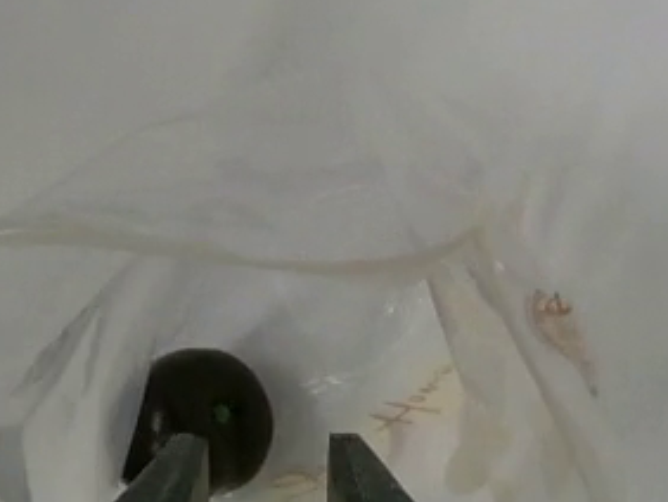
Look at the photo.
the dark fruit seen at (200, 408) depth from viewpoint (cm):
37
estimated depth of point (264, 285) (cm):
42
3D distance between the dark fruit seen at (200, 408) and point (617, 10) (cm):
24
